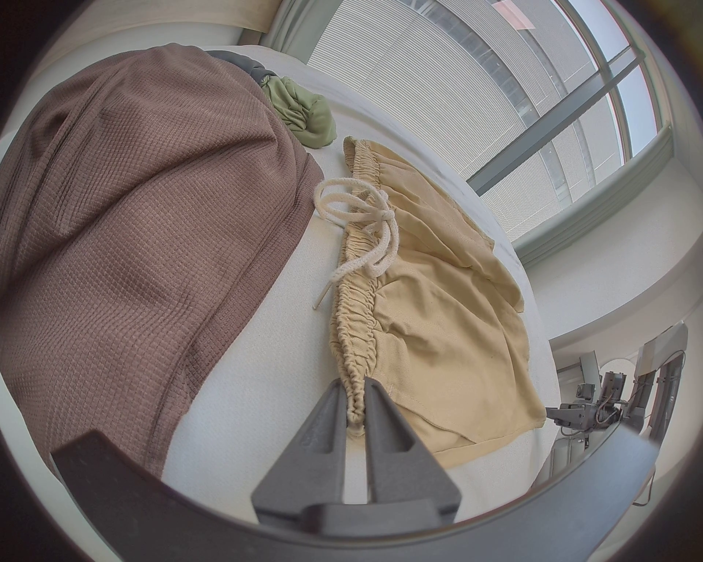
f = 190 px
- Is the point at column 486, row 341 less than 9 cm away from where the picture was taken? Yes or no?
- no
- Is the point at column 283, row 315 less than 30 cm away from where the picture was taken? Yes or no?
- yes
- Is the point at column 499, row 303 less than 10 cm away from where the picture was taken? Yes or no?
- no
